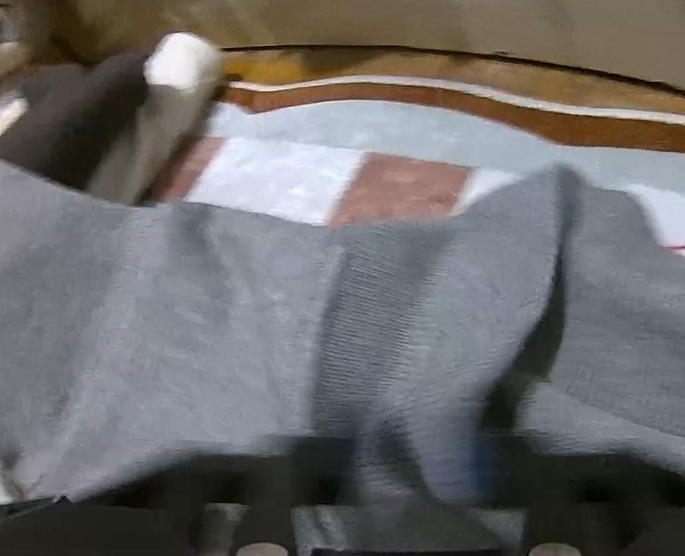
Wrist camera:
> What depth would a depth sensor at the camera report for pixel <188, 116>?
373 millimeters
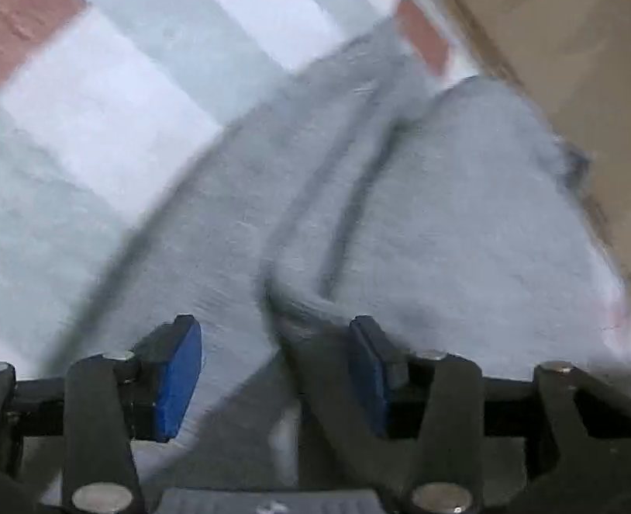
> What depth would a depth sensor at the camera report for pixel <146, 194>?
202 millimeters
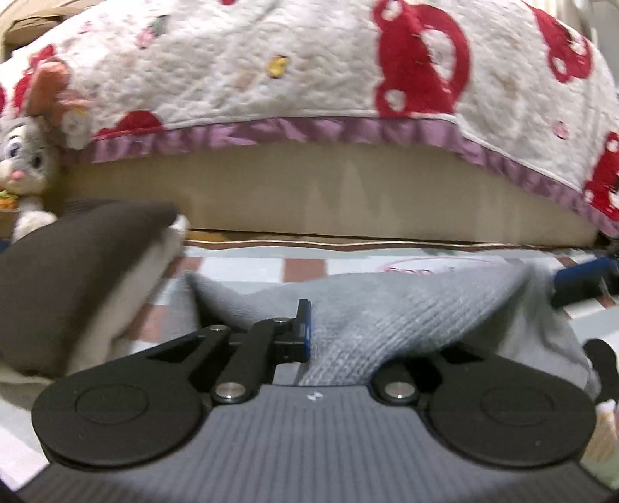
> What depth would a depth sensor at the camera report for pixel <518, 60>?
363 millimeters
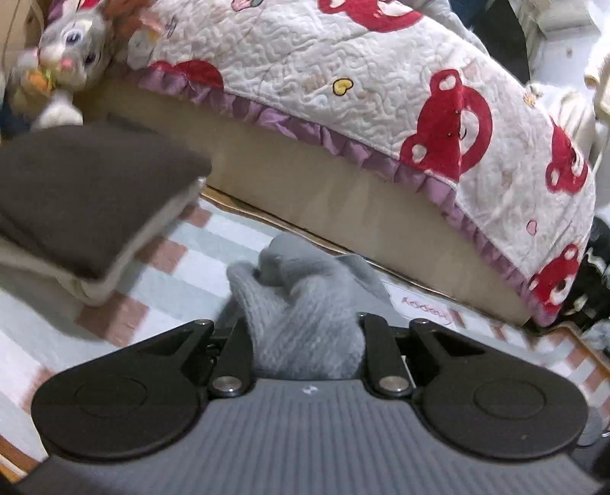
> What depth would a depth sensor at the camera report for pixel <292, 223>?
626 millimeters
